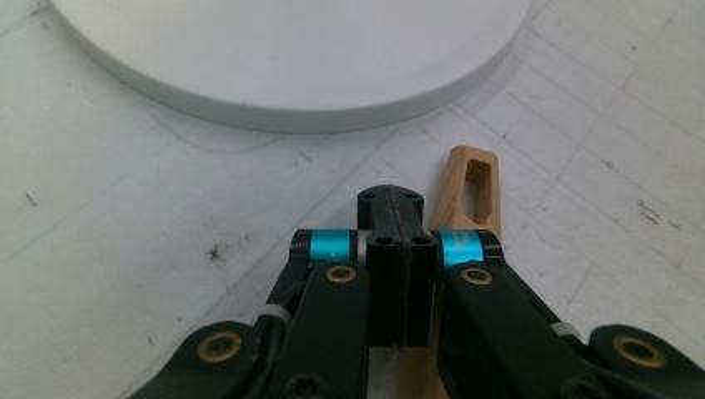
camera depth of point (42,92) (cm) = 12
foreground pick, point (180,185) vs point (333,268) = point (333,268)
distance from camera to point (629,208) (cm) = 13
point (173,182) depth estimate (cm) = 11
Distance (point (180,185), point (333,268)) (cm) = 7
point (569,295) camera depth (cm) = 11
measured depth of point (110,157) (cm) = 11
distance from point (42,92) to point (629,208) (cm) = 21
